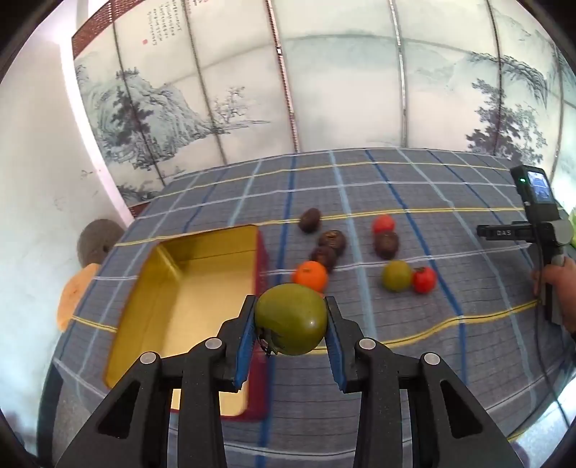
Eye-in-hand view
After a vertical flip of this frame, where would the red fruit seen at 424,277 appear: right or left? right
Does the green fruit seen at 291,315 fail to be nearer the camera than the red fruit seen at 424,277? no
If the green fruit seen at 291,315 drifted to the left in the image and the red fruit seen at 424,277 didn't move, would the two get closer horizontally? no
